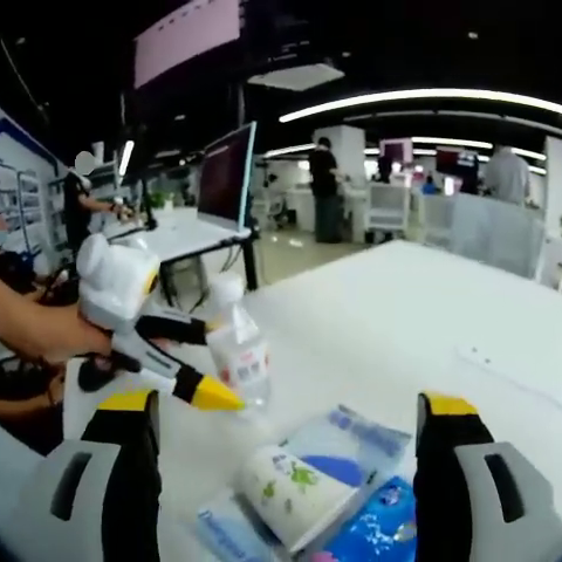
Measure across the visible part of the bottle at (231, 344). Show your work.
True span ≈ 5.3 cm
Opposite edges: (211, 351), (261, 334)
Span in pixels = √((261 − 211)² + (351 − 334)²) = 53 px
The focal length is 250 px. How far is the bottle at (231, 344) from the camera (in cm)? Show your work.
Distance = focal length × true span ÷ span in pixels = 250 × 5.3 ÷ 53 = 25.0 cm
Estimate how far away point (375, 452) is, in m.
0.200
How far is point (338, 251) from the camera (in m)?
3.403
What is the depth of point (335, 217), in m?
3.519
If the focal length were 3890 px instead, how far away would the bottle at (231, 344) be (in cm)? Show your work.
Distance = focal length × true span ÷ span in pixels = 3890 × 5.3 ÷ 53 = 389.0 cm
